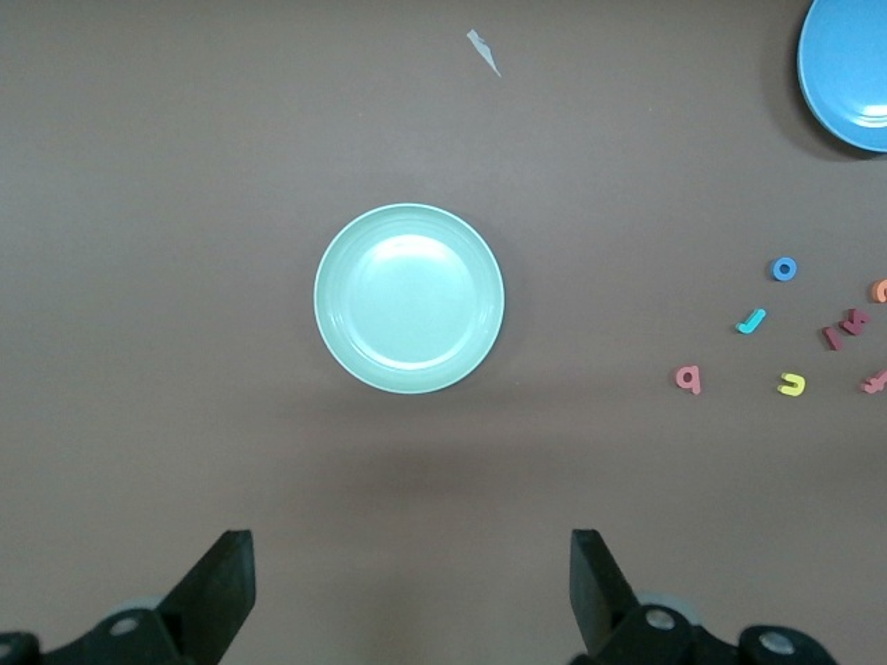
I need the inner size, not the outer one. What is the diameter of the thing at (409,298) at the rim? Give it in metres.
0.186 metres

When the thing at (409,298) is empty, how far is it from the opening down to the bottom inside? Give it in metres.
0.020 metres

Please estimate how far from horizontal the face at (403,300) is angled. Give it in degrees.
1 deg

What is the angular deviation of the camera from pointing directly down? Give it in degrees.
7 deg

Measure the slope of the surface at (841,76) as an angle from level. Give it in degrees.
3 deg

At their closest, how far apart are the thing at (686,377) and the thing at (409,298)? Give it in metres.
0.203 metres

